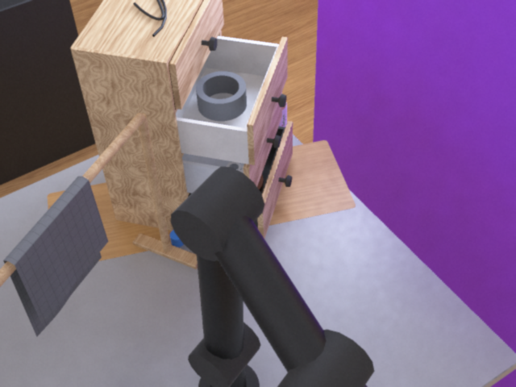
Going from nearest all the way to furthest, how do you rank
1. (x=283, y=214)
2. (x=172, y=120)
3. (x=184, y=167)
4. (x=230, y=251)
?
(x=230, y=251) < (x=172, y=120) < (x=184, y=167) < (x=283, y=214)

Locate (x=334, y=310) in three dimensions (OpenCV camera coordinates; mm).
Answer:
(155, 238, 1506)

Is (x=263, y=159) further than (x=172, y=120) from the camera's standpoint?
Yes

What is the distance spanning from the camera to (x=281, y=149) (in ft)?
5.441

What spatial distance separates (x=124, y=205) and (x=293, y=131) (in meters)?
1.469

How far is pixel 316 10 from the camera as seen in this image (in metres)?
3.578

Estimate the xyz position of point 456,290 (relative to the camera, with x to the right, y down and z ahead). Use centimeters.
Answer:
(52.9, 25.8, 197.3)

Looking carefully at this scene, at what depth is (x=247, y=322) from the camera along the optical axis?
1.494m

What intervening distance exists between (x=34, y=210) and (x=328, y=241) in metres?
0.680

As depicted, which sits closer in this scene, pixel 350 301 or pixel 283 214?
pixel 350 301

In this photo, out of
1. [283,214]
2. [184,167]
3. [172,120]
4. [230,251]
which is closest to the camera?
[230,251]

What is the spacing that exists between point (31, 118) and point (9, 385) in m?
1.515

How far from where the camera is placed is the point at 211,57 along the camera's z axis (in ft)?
5.345

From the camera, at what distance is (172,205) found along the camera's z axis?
5.216 feet

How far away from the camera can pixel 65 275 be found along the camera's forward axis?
48.51 inches

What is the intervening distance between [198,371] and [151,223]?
0.477 meters

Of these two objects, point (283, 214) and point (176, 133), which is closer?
point (176, 133)

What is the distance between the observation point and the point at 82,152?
296.3 centimetres

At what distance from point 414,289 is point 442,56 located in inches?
20.04

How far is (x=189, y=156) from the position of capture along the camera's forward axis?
5.359 feet

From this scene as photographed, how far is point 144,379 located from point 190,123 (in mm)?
495

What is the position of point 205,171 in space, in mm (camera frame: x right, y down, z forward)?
(-105, -45, 1501)

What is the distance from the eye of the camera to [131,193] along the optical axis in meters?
1.599
